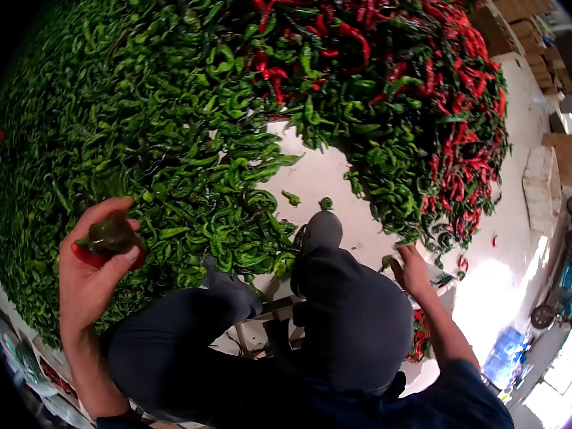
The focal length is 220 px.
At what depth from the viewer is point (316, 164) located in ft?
2.080

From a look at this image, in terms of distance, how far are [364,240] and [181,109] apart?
2.306ft

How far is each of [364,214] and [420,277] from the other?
324 mm

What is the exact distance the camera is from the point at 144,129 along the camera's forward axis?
0.471 m

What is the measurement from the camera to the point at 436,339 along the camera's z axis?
316mm

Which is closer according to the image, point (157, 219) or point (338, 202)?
point (157, 219)

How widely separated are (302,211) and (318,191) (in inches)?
3.05

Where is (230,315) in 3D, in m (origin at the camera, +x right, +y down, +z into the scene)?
(-0.145, 0.255, 0.502)

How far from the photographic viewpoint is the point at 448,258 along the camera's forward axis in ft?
2.462

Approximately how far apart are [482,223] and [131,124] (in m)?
1.461

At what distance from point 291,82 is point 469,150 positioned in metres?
0.612

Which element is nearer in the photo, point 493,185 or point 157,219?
point 157,219

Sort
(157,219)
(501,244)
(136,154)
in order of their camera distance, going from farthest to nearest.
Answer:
(501,244), (157,219), (136,154)

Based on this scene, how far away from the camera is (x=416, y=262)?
0.406m

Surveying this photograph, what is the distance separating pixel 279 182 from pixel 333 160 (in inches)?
6.89

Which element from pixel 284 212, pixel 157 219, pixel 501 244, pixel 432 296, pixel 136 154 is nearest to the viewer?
pixel 432 296

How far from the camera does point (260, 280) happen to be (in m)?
0.668

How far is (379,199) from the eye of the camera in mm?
625

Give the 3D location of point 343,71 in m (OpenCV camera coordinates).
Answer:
(0.137, -0.362, 0.454)

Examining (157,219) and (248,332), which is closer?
(157,219)

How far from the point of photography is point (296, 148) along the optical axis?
61.9 cm

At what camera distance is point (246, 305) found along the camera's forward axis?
0.577 m

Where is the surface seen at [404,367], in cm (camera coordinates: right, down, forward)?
(51.4, 68.8, 69.6)
